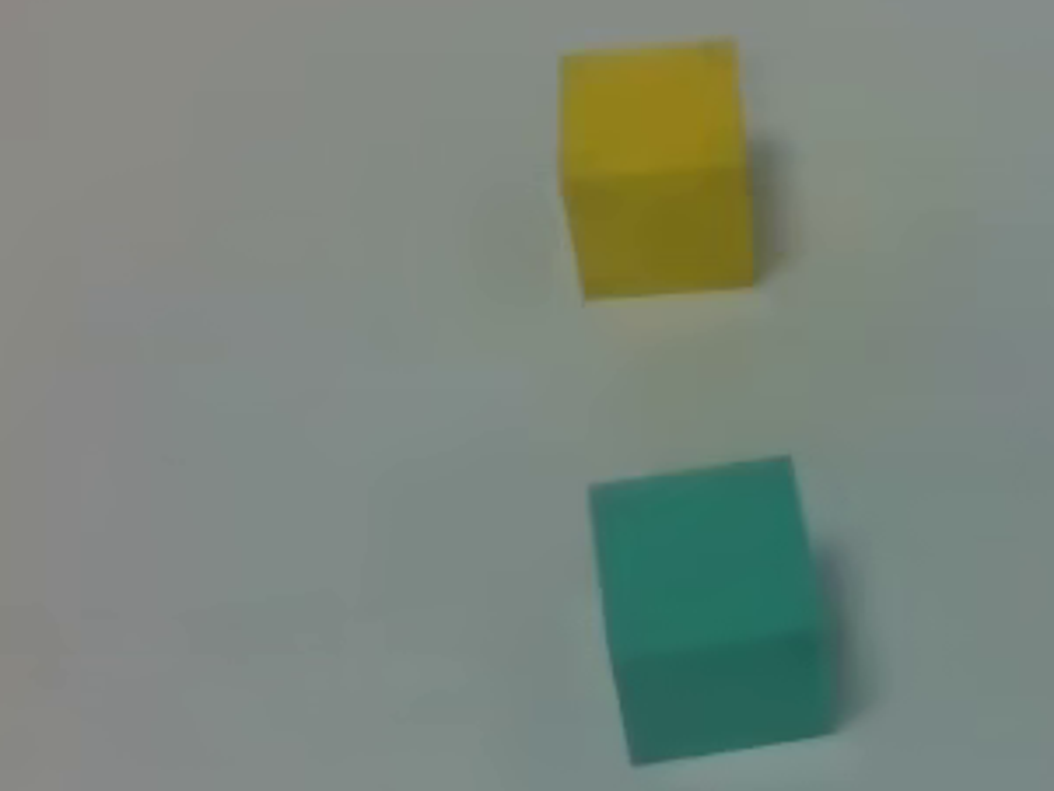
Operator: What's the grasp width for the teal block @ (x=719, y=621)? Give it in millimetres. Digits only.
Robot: 39
